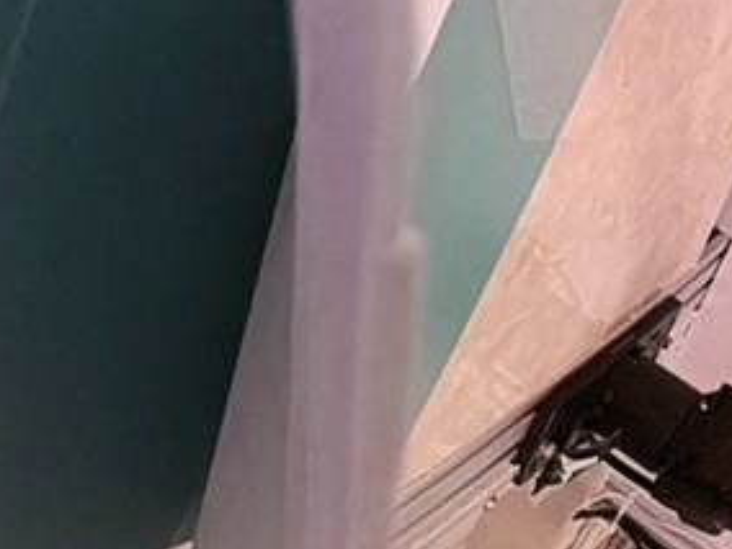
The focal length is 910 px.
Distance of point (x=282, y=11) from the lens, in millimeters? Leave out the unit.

186

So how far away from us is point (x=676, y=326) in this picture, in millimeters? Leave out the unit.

696

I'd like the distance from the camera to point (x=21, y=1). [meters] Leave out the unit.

0.138

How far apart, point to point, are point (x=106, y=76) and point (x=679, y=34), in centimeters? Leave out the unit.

29.9

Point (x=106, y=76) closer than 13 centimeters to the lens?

no

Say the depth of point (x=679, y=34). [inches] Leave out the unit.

15.1

